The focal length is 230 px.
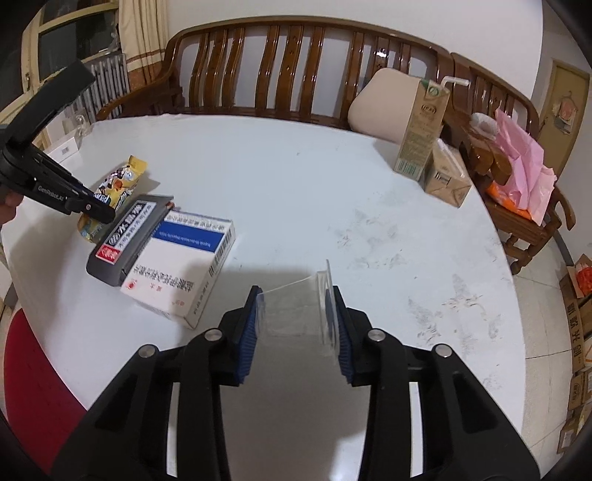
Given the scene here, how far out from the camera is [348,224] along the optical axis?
0.679ft

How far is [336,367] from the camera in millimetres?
123

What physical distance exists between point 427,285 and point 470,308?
1.95 inches

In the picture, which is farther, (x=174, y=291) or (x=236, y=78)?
(x=236, y=78)

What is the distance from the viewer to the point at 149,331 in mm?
127

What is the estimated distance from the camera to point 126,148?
0.31m

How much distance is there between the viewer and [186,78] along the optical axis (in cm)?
109.9

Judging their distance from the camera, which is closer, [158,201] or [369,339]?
[369,339]

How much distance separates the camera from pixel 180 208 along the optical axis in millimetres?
210

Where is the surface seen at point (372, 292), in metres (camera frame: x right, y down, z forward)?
(0.056, 0.041, 0.160)

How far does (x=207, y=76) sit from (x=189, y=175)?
1271mm

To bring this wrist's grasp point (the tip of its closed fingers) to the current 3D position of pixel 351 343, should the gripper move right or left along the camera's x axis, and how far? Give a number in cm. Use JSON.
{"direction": "right", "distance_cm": 1.8}

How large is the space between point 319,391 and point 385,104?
3.352ft

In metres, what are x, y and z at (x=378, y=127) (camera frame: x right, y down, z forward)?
(0.348, -0.468, 0.843)

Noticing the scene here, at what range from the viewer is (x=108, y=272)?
12.7 cm

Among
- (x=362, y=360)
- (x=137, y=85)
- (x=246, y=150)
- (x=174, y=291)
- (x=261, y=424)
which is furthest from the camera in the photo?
(x=137, y=85)

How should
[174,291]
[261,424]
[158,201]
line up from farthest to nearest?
[158,201] → [174,291] → [261,424]

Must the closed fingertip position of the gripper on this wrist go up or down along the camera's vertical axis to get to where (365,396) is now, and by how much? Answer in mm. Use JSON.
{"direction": "down", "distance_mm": 60}

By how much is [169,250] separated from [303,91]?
1.14m

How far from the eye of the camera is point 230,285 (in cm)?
15.9

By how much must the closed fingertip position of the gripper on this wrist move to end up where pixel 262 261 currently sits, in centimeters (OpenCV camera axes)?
(-2.7, -1.9, 4.5)

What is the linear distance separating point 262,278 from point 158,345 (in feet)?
0.30

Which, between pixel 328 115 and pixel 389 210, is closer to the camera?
pixel 389 210

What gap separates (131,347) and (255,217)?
154 millimetres

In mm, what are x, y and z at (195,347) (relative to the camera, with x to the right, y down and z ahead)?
(-34, 37, 65)

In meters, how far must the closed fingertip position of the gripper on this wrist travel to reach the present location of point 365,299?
0.06

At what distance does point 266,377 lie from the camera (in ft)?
0.39
